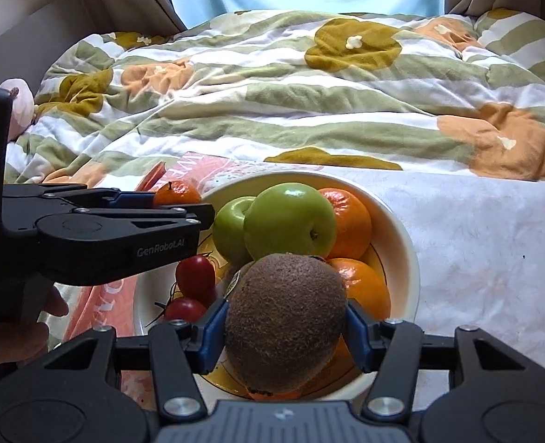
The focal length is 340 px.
The 3D distance between the spot at pixel <457, 316> and the spot at pixel <64, 89> comes to 1219 mm.
The spot at pixel <265, 293> and the spot at pixel <163, 39> differ in depth, and the closer of them is the spot at pixel <265, 293>.
The actual distance between the spot at pixel <191, 32> and the spot at pixel <265, 293> is close to 1389 mm.
The z-distance from the camera to the spot at pixel <268, 193> is 201 mm.
The spot at pixel <64, 89> is at a depth of 949 mm.
The spot at pixel <191, 32> sits 1219 mm from the camera.
Relative to the camera, the spot at pixel <350, 270> sits at a depth of 197 mm.
